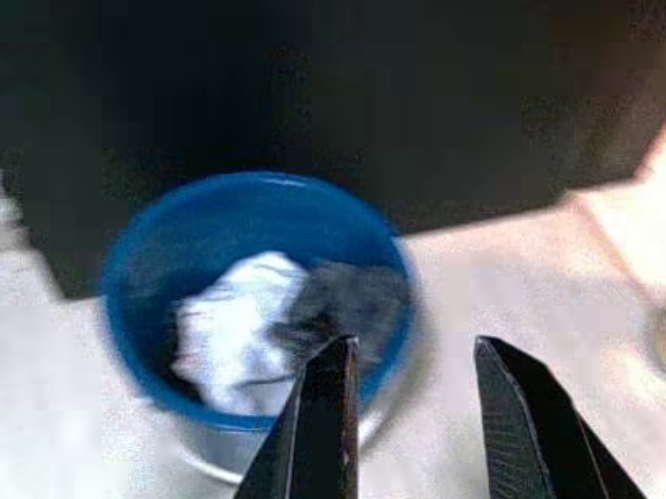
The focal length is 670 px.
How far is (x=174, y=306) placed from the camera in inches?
29.69

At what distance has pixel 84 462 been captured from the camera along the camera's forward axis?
0.795 metres

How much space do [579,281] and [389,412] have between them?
37.8cm

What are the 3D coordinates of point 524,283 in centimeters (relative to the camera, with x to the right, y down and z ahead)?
(29.0, 5.1, 99.2)

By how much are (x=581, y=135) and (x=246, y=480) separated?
97.4cm

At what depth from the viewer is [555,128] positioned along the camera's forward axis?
0.921m

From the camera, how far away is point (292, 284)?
767 mm

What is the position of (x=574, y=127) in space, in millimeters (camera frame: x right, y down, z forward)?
(345, -174, 934)

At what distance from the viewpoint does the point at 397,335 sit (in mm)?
609

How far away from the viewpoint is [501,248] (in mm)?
1031

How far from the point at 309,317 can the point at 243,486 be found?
652 mm

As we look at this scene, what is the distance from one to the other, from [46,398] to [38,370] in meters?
0.044

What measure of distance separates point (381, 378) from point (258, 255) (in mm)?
268

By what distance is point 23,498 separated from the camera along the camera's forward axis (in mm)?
765

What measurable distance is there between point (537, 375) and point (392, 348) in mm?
515

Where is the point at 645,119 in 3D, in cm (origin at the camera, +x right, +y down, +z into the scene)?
(47.1, -19.7, 98.2)

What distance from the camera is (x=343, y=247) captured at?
2.425 ft

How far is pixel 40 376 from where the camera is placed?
2.822 feet
